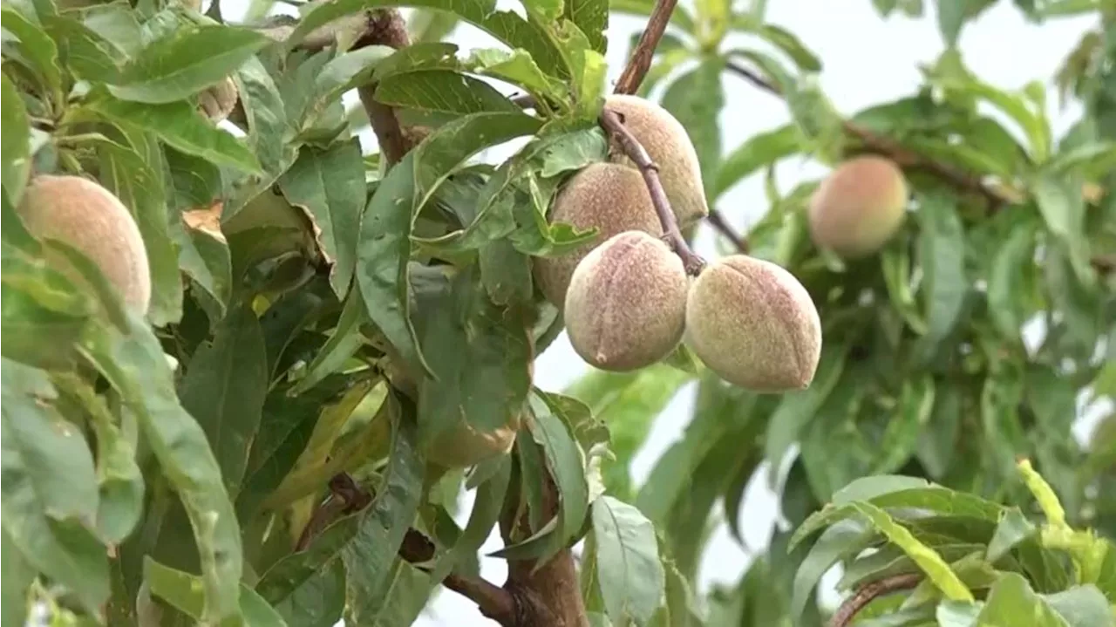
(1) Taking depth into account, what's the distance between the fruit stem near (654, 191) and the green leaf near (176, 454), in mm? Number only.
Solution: 211
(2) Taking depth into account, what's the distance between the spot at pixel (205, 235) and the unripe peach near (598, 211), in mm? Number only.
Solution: 141
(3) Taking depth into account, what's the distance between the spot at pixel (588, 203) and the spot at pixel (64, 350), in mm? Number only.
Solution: 218
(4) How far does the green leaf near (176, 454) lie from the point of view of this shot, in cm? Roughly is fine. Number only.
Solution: 70
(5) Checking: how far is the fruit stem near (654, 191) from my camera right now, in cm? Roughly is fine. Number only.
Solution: 83
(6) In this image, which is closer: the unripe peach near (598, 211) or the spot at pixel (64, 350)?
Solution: spot at pixel (64, 350)
